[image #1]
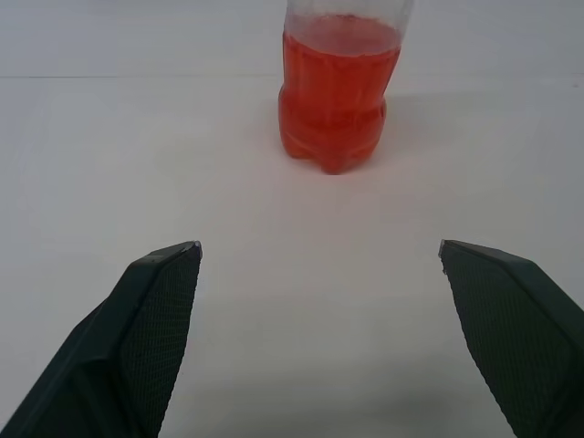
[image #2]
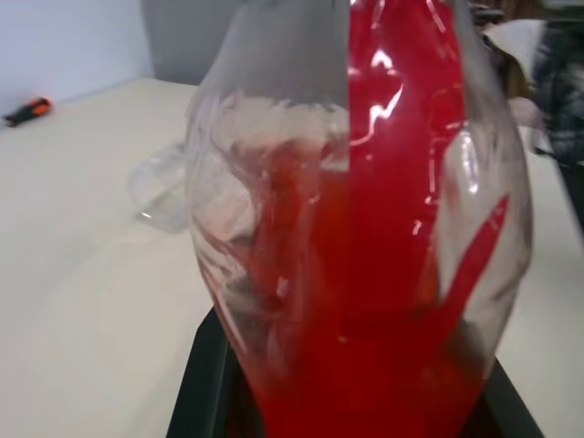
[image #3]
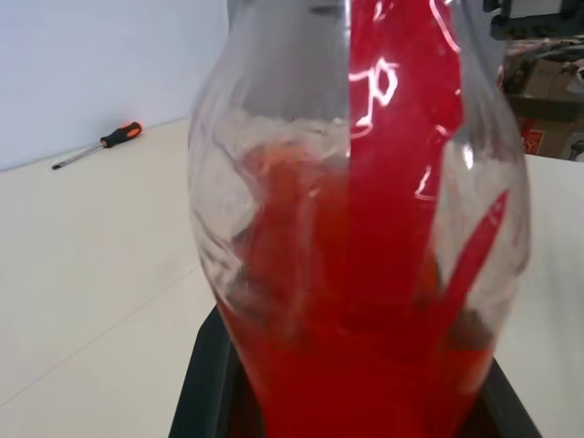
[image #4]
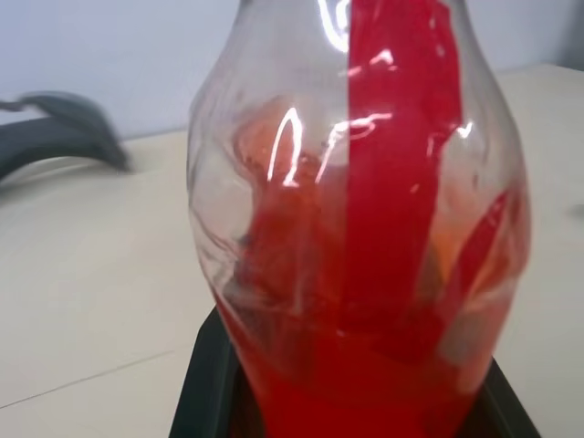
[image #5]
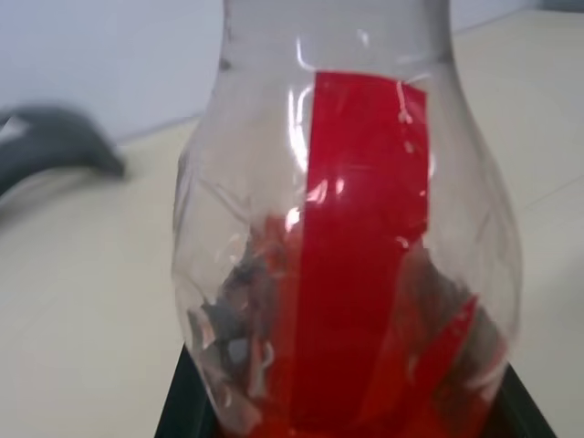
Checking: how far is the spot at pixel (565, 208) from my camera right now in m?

roughly 0.269 m

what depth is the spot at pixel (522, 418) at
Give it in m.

roughly 0.059 m

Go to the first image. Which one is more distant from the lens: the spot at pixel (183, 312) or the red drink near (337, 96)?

the red drink near (337, 96)

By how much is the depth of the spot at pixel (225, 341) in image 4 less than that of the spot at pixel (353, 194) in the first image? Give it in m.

0.157 m

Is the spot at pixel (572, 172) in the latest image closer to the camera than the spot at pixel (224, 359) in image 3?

no

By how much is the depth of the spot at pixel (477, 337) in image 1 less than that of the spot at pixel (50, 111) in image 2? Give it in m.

0.580 m

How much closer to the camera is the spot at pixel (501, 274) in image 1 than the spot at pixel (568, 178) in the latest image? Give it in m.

0.218 m

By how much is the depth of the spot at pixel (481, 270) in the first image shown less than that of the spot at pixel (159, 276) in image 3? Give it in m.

0.242 m

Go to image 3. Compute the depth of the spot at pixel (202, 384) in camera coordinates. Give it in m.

roughly 0.061 m

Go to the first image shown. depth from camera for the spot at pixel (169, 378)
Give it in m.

roughly 0.077 m

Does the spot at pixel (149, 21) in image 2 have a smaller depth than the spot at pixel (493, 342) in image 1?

no

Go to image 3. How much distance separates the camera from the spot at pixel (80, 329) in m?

roughly 0.274 m

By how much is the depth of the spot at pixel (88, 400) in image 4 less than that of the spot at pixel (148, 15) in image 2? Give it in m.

0.605 m

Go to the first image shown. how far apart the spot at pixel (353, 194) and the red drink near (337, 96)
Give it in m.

roughly 0.063 m

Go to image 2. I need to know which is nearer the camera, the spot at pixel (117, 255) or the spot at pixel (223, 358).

the spot at pixel (223, 358)

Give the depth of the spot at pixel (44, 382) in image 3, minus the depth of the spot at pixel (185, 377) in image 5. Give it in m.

0.173 m

